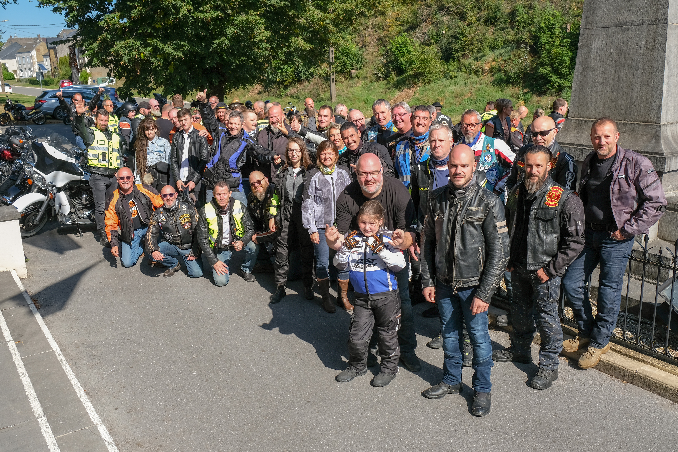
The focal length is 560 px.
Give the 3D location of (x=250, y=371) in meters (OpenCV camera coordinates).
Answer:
(-0.75, 1.24, 4.75)

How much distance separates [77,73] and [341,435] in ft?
123

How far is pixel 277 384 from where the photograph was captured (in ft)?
14.9

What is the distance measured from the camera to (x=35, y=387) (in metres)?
4.56

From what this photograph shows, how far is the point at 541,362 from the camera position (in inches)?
173

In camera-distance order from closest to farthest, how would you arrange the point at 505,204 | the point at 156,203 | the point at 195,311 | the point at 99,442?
the point at 99,442 < the point at 505,204 < the point at 195,311 < the point at 156,203

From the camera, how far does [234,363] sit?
16.0ft

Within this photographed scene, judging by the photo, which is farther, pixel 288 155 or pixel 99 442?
pixel 288 155

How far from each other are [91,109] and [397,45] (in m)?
25.1

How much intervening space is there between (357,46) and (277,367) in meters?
35.9

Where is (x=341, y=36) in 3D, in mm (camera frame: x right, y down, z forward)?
(97, -7979, 23433)

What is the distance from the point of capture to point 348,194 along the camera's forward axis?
4833mm

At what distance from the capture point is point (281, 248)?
251 inches

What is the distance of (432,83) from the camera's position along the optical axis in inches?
1182

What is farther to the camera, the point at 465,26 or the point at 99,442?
the point at 465,26

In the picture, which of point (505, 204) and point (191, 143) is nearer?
point (505, 204)

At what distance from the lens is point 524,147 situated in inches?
211

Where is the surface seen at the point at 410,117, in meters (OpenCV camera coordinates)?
(0.77, -1.18, 6.06)

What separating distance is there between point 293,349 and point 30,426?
2.16 meters

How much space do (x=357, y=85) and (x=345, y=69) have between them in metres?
2.26

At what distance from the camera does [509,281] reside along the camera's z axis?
4826mm

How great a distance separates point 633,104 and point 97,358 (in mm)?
5952

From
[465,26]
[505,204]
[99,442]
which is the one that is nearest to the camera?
[99,442]
